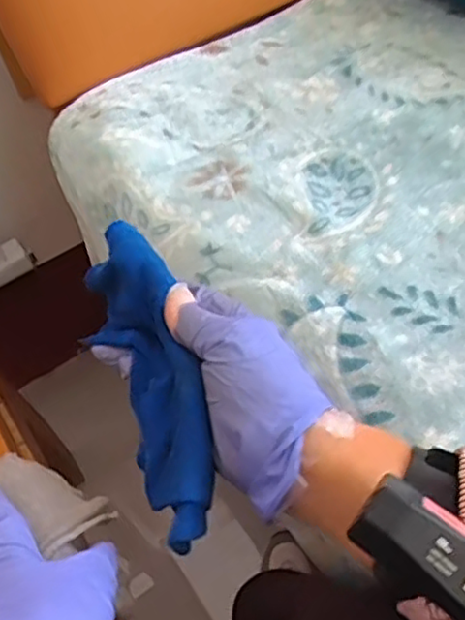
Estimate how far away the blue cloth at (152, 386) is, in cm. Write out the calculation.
Opposite edges: (108, 227), (200, 537)
Real size ≈ 18.3 cm
Apparent size = sqrt((200 - 108)^2 + (537 - 227)^2) = 323 px
Focal length ≈ 660 px
Distance = focal length * real size / apparent size = 660 * 18.3 / 323 = 37.4 cm
